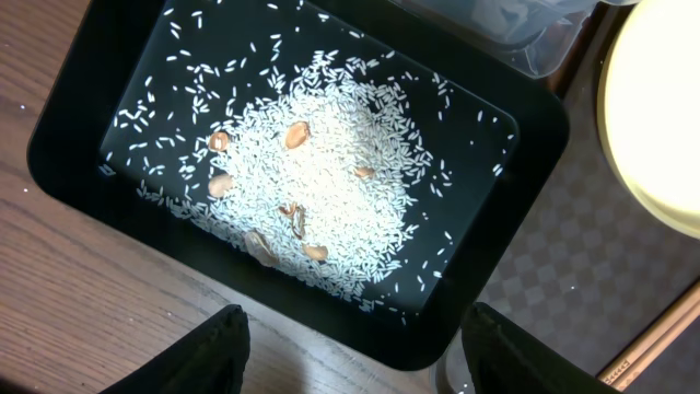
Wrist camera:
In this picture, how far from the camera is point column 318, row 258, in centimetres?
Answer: around 24.8 centimetres
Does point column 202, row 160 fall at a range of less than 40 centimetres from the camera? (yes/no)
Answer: yes
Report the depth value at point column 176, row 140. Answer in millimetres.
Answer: around 241 millimetres
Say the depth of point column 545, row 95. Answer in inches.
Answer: around 7.9 inches
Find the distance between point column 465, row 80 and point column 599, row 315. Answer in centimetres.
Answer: around 19.3 centimetres
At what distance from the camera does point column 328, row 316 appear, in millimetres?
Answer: around 234 millimetres
